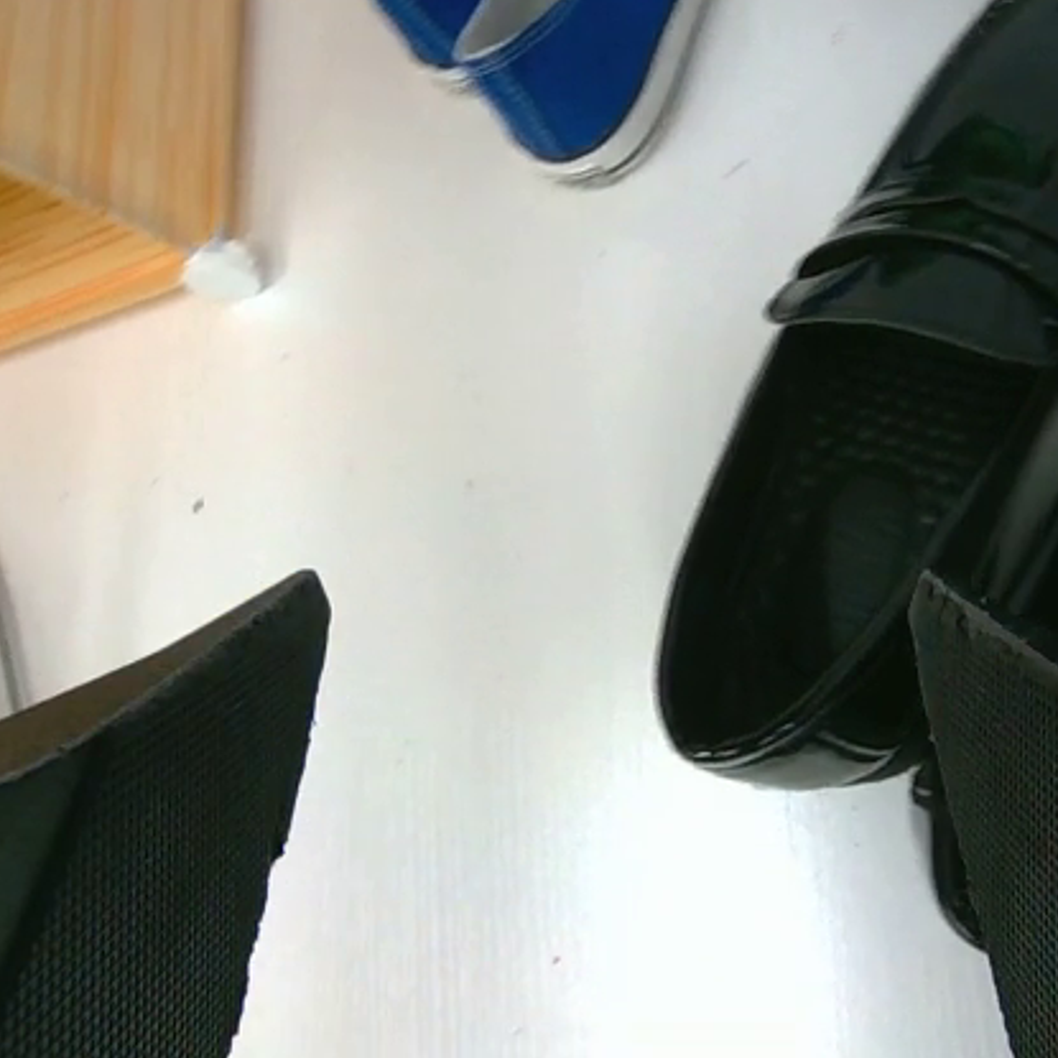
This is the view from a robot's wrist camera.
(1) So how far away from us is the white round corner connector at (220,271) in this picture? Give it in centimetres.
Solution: Somewhere near 47.0 cm.
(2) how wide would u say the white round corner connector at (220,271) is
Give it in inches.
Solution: Around 1.4 in, I'd say.
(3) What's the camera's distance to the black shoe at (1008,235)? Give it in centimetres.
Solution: It's about 25.3 cm away.
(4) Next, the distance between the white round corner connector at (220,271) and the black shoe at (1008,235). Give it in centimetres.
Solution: Around 36.3 cm, point to point.
